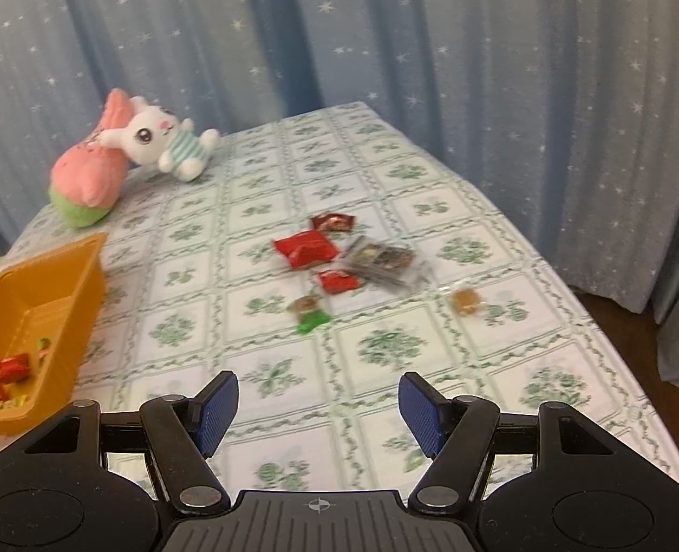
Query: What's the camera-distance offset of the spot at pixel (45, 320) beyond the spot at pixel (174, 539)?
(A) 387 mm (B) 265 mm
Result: A
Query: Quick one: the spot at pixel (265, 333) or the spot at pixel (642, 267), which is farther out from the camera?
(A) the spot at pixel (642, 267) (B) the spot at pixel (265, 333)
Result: A
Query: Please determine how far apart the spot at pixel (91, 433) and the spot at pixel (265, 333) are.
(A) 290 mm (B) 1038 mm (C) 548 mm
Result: A
